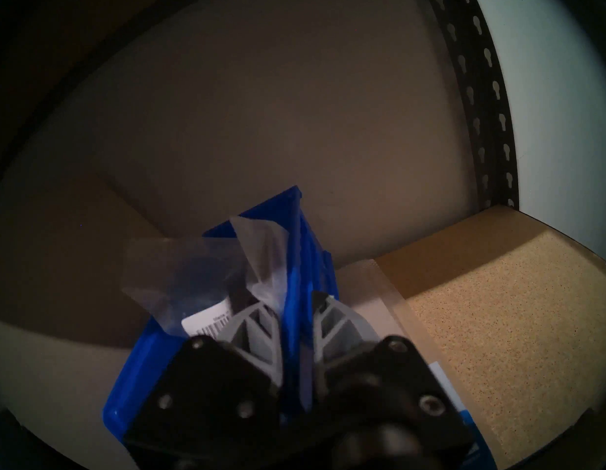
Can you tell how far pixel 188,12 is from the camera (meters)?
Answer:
0.190 m.
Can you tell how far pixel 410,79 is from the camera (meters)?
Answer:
0.246 m.
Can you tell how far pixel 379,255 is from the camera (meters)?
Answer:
0.338 m.
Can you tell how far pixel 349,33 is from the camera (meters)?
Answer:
0.221 m.
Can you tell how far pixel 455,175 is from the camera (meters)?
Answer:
0.298 m.
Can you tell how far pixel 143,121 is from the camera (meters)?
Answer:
0.233 m.
